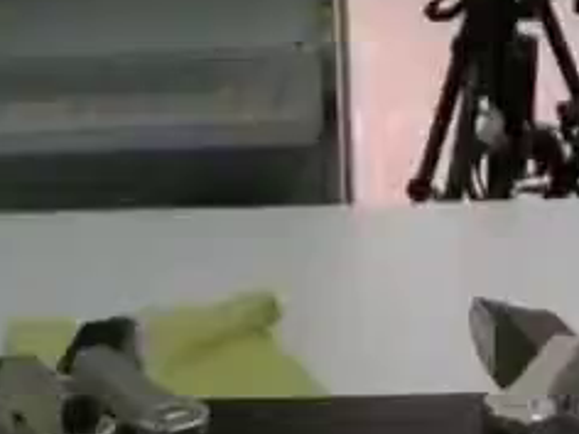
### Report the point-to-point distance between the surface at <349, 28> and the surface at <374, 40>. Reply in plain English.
Best guess: 4.9 cm.

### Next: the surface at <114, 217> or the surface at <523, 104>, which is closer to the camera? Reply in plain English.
The surface at <114, 217> is nearer.

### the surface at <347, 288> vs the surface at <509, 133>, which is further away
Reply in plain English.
The surface at <509, 133> sits farther back.

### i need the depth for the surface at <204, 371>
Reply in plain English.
Looks like 42.0 cm.

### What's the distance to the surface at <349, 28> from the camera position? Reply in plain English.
Estimated at 134.2 cm.

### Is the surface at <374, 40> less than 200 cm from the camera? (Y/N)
Y

